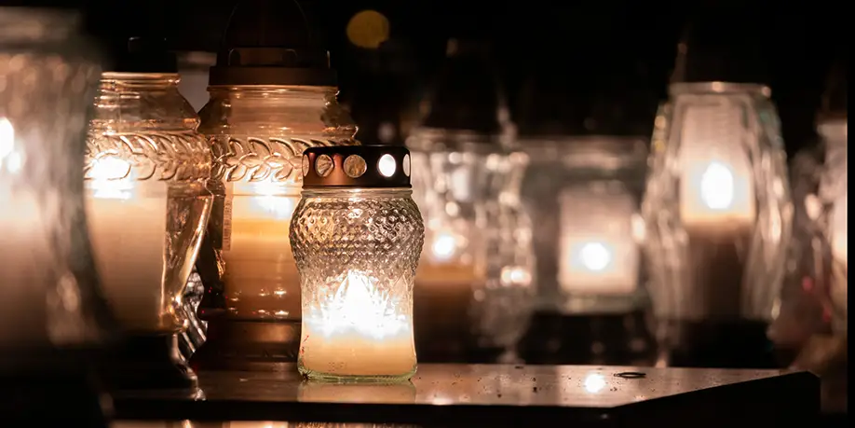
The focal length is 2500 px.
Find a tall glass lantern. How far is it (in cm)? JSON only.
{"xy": [145, 211], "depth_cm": 136.6}
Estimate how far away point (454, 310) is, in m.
2.096
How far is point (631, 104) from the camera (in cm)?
236.2
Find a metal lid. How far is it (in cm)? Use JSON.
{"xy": [356, 167], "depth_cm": 135.3}
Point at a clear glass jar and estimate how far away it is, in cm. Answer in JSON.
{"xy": [716, 211], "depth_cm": 205.8}
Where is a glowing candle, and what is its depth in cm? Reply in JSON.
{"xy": [356, 263], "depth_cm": 137.0}
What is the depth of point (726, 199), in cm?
204.8
